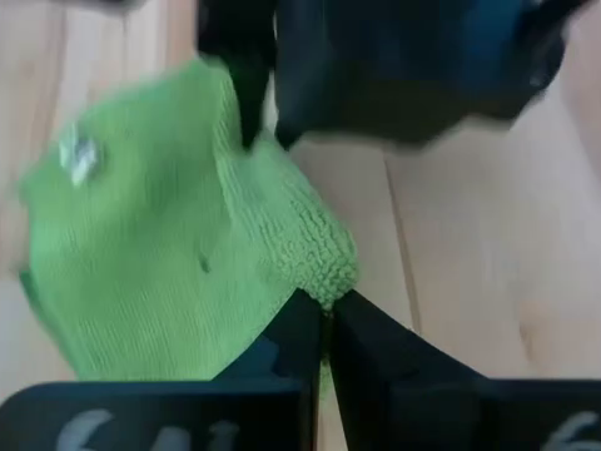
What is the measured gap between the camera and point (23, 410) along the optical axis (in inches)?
1.35

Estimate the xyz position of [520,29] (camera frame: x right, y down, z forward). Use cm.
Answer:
(4.5, -4.0, 8.5)

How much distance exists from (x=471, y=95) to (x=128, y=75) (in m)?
0.23

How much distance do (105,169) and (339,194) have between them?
0.12 metres

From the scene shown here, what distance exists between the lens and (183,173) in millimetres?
200

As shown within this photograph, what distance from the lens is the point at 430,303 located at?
0.597 feet

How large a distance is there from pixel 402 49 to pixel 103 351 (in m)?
0.18

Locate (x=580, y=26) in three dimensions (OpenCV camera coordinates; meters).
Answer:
(0.148, -0.106, 0.221)

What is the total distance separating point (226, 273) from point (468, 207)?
0.387ft

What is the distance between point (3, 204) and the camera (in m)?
0.23

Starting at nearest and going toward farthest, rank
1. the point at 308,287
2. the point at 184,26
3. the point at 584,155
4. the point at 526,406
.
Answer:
the point at 526,406
the point at 308,287
the point at 584,155
the point at 184,26

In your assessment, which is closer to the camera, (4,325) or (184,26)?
(4,325)

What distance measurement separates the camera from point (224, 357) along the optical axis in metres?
0.17

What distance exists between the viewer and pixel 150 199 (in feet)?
0.64

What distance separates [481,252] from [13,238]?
24.9cm

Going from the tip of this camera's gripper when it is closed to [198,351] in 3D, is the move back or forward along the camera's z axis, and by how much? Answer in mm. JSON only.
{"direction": "forward", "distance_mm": 67}

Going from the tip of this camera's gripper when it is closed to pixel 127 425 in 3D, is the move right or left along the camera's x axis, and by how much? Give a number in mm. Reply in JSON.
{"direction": "left", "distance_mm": 21}

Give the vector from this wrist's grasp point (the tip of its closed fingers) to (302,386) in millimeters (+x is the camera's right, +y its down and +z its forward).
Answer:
(-5, -6, -73)

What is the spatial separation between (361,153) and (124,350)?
0.15 meters

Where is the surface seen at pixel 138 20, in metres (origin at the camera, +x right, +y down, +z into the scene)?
(-0.110, -0.139, 0.270)

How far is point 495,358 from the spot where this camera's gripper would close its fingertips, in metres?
0.10

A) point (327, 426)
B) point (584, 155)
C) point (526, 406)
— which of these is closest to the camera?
point (526, 406)

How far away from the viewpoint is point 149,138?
8.04 inches

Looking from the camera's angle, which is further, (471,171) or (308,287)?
(471,171)

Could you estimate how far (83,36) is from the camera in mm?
272

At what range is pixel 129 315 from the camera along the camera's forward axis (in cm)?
18.4

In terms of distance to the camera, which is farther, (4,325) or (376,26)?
(4,325)
